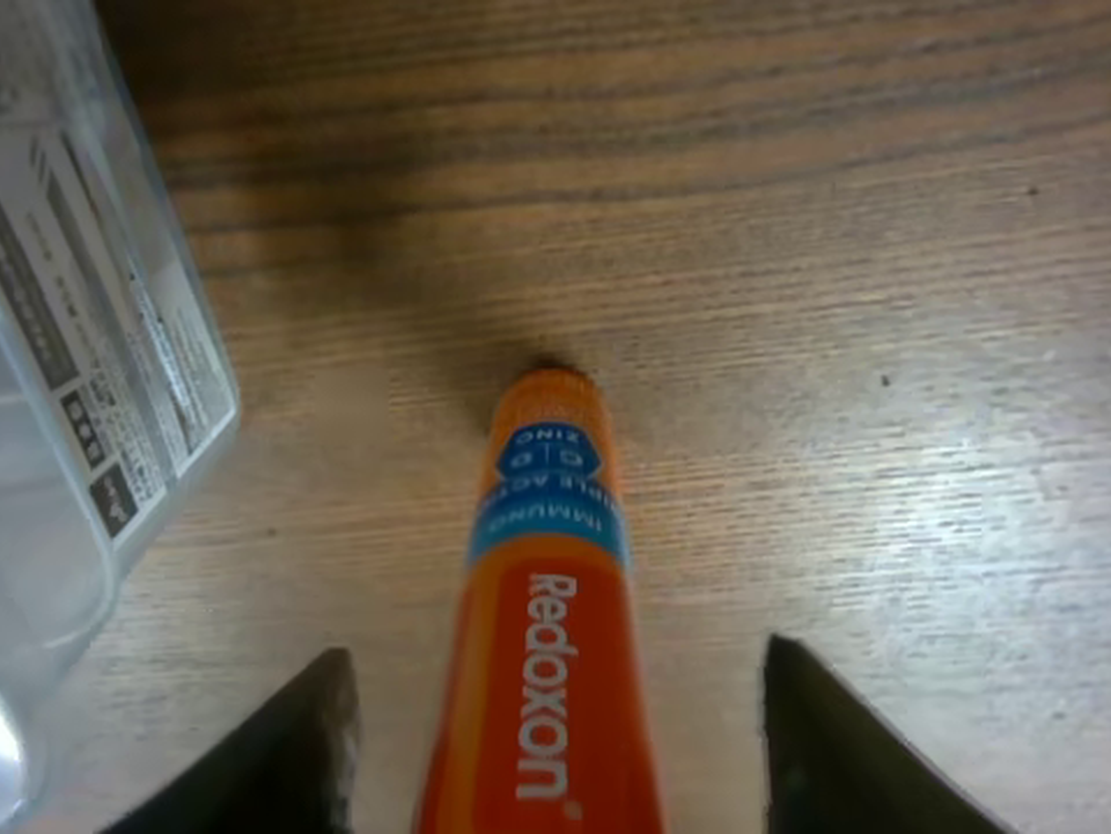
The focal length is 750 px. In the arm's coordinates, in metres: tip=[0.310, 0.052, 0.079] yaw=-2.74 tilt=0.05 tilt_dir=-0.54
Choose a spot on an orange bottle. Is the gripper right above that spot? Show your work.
Orange bottle: pixel (545, 765)
Where the gripper would land: (528, 690)
Error right in the image ≈ 0.002 m
Error up in the image ≈ 0.005 m (as if seen from straight overhead; perspective puts the point's pixel below the landing spot)
Image right, in the arm's axes = (cos(yaw), sin(yaw)) = (cos(-2.74), sin(-2.74)) = (-0.920, -0.391)
Image up, in the arm's axes = (-sin(yaw), cos(yaw)) = (0.391, -0.920)
Move = error right × image right + error up × image up = 0.002 × (-0.920, -0.391) + 0.005 × (0.391, -0.920) = (0.000, -0.005) m
Goal = tip + move = (0.310, 0.052) + (0.000, -0.005) = (0.310, 0.047) m
Distance to move = √(0.000² + (-0.005)²) = 0.005 m
Lined up (within 0.02 m)? 0.005 < 0.02, so yes
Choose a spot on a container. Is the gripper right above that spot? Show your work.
Container: pixel (19, 394)
Where the gripper would land: (528, 690)
Error right in the image ≈ -0.069 m
Error up in the image ≈ 0.032 m
Image right, in the arm's axes = (cos(yaw), sin(yaw)) = (cos(-2.74), sin(-2.74)) = (-0.920, -0.391)
Image up, in the arm's axes = (-sin(yaw), cos(yaw)) = (0.391, -0.920)
Move = error right × image right + error up × image up = -0.069 × (-0.920, -0.391) + 0.032 × (0.391, -0.920) = (0.076, -0.002) m
Goal = tip + move = (0.310, 0.052) + (0.076, -0.002) = (0.386, 0.050) m
Distance to move = √(0.076² + (-0.002)²) = 0.076 m
Lined up (within 0.02 m)? 0.076 ≥ 0.02, so no
